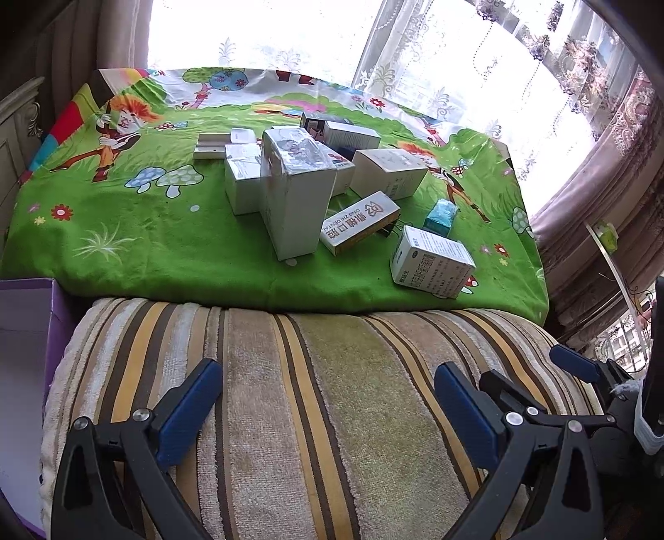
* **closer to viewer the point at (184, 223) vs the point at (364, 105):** point at (184, 223)
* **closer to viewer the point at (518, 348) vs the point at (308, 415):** point at (308, 415)
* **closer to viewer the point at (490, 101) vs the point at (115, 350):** point at (115, 350)
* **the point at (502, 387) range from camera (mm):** 85
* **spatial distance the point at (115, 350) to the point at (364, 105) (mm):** 699
